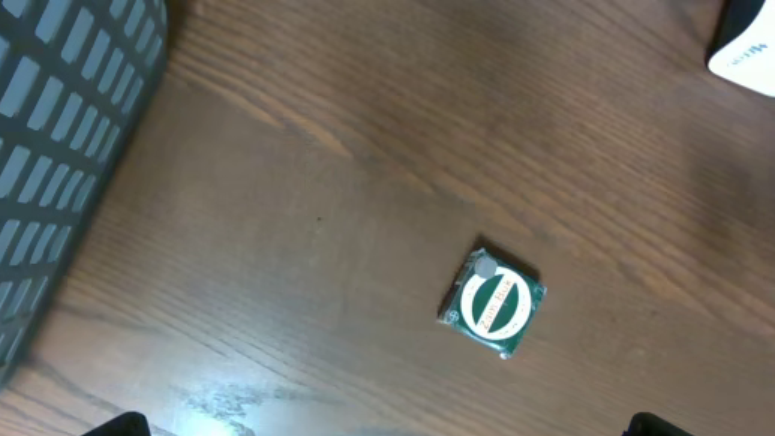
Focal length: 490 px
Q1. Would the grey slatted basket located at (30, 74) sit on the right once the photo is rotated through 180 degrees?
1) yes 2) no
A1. 1)

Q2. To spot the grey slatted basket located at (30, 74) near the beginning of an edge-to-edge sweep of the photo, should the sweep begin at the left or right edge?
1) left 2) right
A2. 1)

